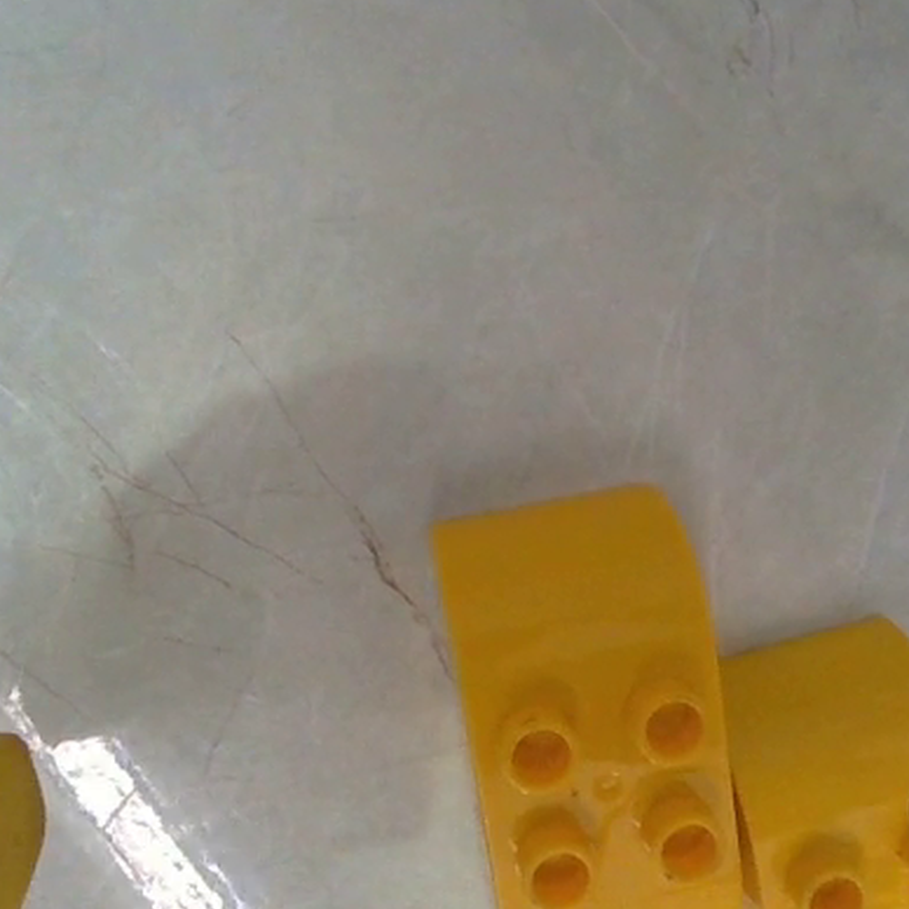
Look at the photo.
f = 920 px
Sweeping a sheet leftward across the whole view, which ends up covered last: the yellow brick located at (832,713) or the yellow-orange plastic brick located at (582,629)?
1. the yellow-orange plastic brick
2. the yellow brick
1

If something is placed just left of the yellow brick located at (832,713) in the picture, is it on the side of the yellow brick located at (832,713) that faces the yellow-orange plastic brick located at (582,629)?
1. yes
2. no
1

